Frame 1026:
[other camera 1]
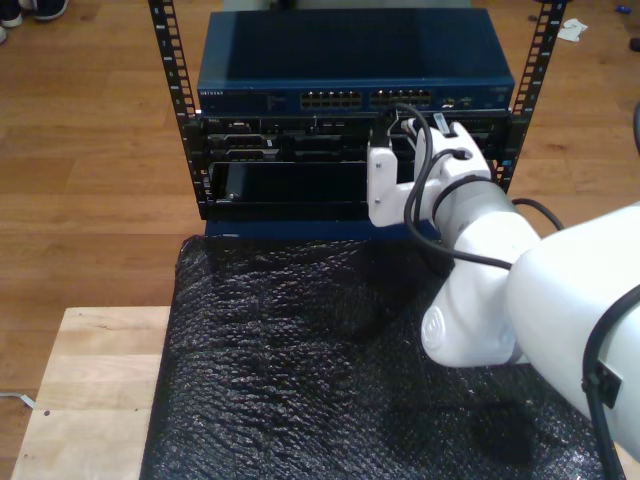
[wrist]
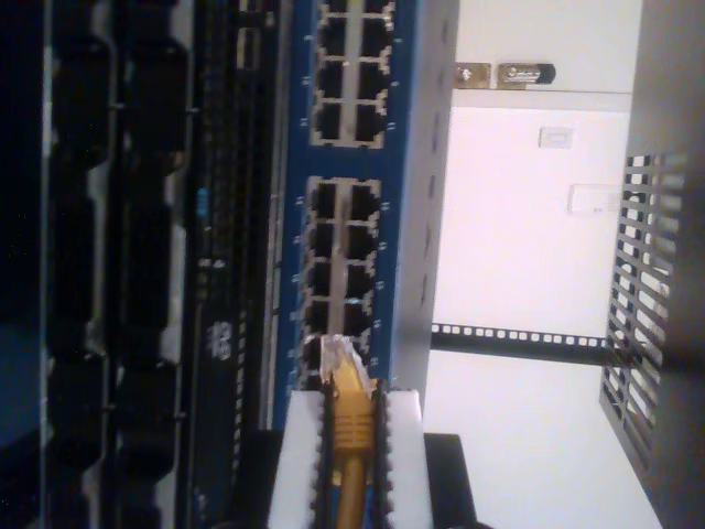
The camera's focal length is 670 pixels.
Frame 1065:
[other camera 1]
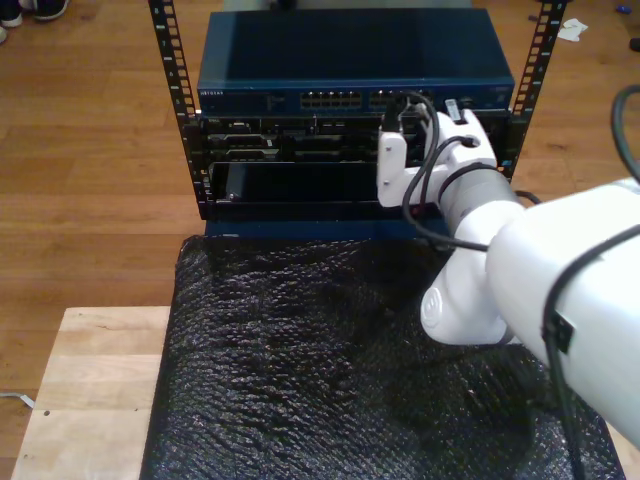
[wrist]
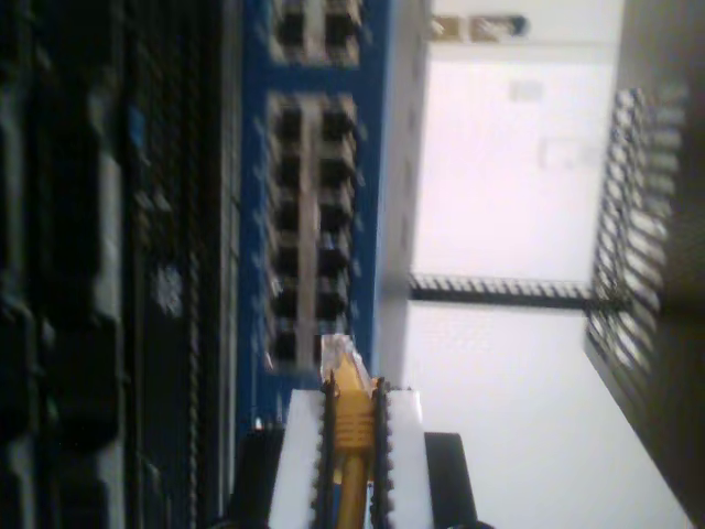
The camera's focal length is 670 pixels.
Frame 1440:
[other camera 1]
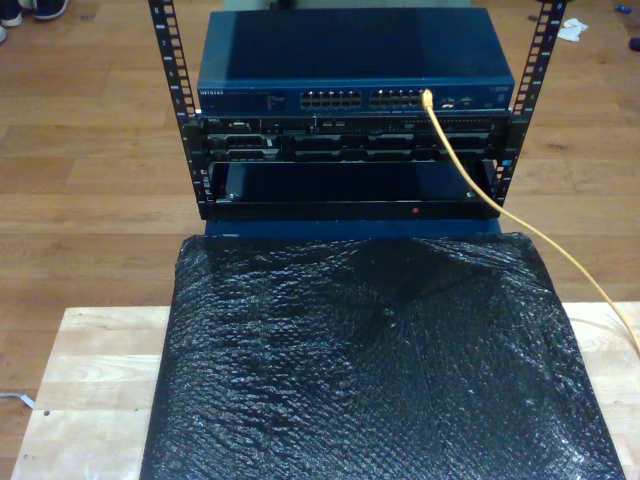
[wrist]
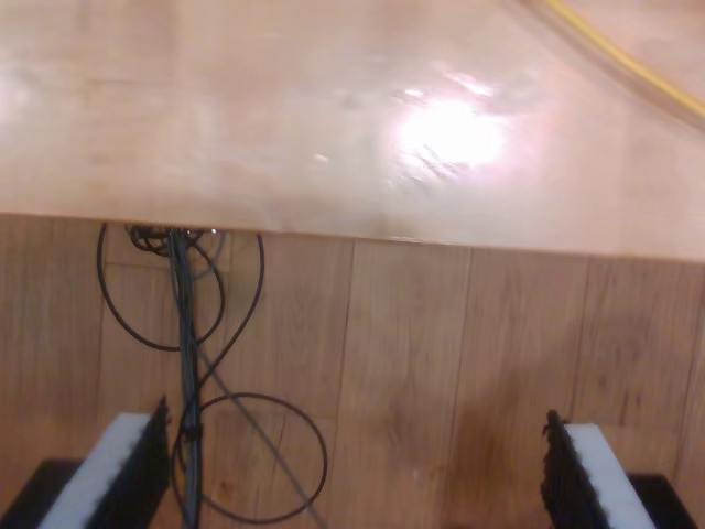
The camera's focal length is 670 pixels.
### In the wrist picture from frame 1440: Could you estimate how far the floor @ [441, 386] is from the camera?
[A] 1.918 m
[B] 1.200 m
[B]

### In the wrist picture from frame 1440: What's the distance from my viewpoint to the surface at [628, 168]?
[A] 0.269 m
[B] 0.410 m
[A]

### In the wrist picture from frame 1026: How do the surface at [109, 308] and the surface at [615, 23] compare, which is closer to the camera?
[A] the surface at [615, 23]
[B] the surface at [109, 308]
[B]

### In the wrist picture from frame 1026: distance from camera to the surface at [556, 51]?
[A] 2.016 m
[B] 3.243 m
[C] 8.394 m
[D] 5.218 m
[B]

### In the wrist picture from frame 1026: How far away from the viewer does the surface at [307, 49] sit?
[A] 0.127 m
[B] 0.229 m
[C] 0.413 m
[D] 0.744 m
[B]

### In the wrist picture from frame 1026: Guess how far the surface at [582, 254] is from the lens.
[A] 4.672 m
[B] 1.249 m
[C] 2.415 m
[C]

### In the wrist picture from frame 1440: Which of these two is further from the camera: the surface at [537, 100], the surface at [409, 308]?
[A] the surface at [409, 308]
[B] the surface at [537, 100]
[A]

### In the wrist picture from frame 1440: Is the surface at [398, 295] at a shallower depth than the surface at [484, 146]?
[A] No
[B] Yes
[A]

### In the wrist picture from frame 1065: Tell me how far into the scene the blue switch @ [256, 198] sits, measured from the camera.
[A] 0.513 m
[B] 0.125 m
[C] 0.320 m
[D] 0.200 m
[D]

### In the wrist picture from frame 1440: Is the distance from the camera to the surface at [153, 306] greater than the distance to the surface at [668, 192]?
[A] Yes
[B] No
[A]

